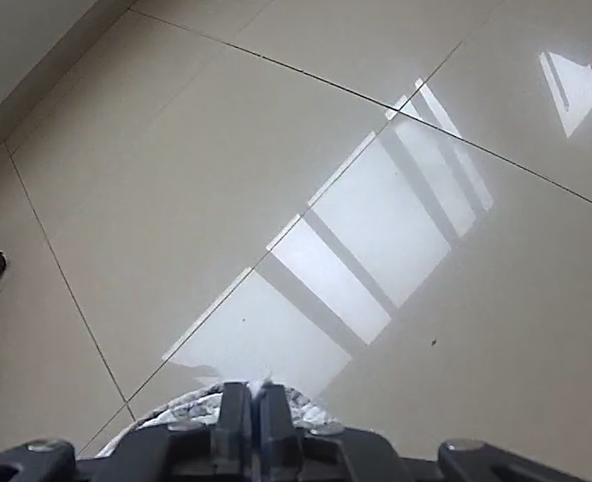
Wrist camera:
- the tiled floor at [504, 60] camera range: 0.878 m
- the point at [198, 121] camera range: 1.260 m
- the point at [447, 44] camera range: 0.968 m
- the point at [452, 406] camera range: 0.642 m
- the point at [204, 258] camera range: 1.008 m
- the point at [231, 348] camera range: 0.869 m
